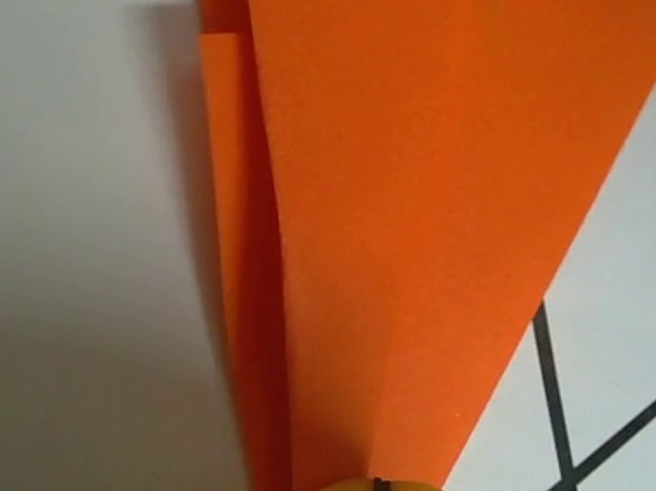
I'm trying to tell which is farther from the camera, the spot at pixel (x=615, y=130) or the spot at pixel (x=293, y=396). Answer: The spot at pixel (x=615, y=130).
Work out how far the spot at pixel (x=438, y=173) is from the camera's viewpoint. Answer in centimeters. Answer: About 10.0cm.
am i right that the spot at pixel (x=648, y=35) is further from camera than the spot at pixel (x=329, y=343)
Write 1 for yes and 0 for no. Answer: 1
